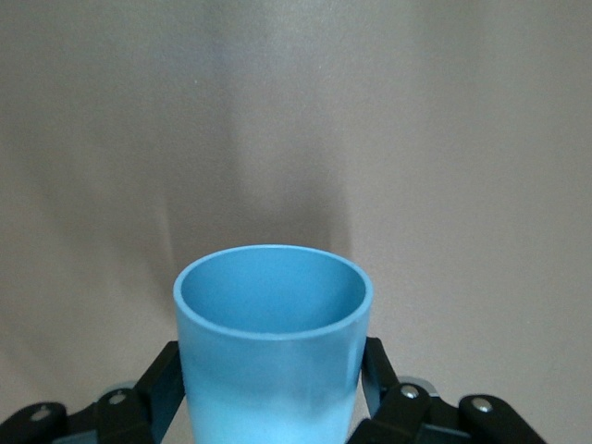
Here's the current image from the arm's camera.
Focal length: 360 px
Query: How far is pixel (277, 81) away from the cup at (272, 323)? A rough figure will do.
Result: Roughly 119 millimeters.
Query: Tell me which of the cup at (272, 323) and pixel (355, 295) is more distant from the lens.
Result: The cup at (272, 323).
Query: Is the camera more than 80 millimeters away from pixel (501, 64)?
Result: Yes.
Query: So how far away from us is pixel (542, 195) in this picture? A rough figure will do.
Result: Roughly 201 millimeters.
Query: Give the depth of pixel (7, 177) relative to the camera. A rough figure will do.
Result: Roughly 168 millimeters.
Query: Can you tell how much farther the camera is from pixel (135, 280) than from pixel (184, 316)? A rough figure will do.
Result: Roughly 66 millimeters.
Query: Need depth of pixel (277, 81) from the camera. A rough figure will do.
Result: Roughly 177 millimeters.
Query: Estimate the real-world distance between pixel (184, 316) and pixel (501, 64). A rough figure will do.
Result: Roughly 200 millimeters.
